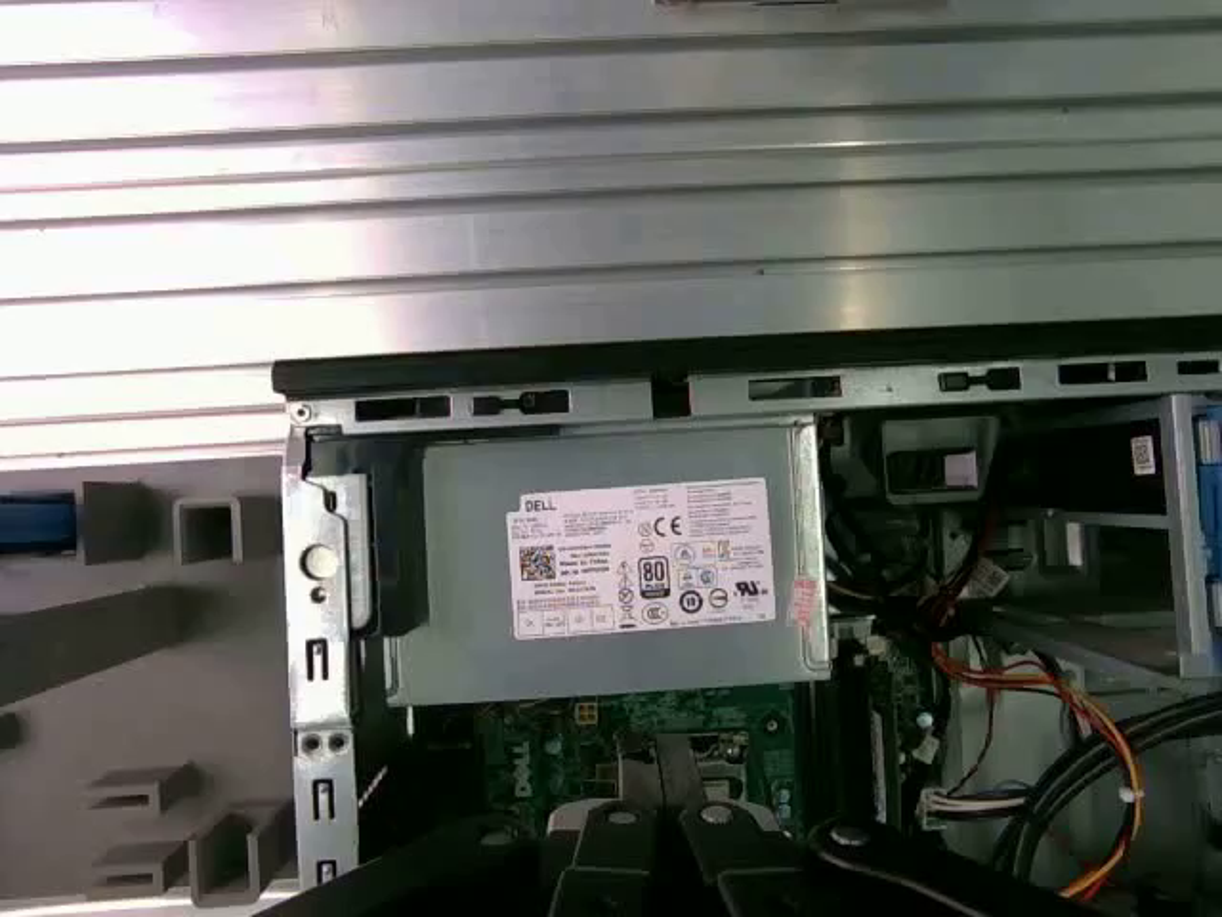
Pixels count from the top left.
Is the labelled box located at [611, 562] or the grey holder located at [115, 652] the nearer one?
the labelled box
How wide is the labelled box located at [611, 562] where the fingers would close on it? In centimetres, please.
7.5 cm
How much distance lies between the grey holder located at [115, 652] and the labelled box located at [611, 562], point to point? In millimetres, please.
244 mm
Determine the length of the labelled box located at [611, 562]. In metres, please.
0.117 m
